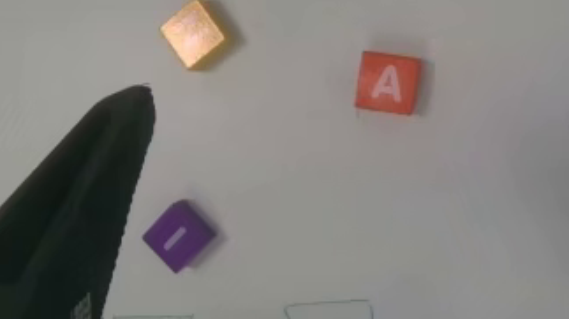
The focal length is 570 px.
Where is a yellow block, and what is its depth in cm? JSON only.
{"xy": [191, 30], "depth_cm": 31.4}
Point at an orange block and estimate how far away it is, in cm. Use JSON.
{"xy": [390, 71], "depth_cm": 29.6}
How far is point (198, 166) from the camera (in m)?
0.337
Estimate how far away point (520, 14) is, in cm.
29.7
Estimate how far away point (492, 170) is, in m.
0.305
